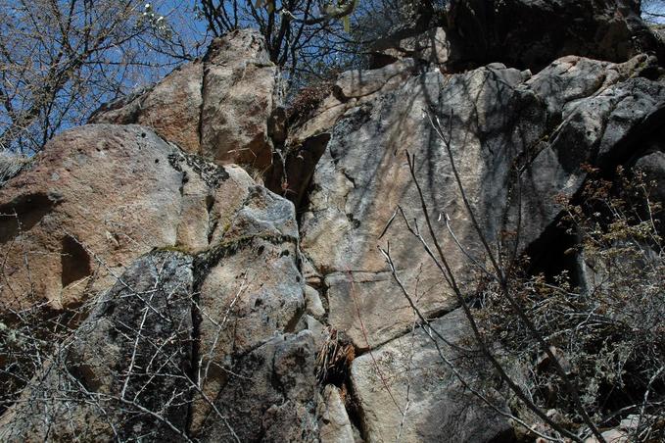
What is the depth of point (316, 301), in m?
4.734
